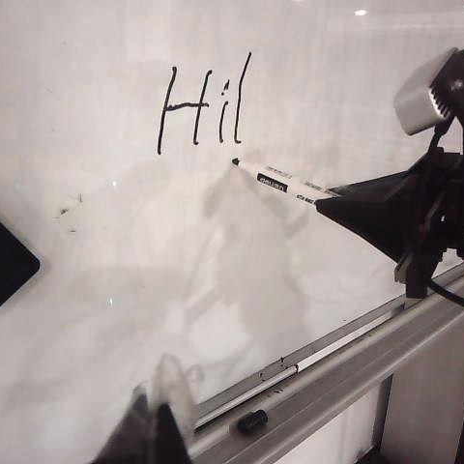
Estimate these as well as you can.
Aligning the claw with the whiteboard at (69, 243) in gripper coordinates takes 3.0 in to the left and 2.9 in down.
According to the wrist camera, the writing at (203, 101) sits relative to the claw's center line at 0.1 in up.
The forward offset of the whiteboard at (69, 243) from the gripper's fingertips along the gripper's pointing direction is 7.7 in.
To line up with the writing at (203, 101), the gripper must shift right.
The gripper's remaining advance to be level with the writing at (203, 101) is 11.3 in.
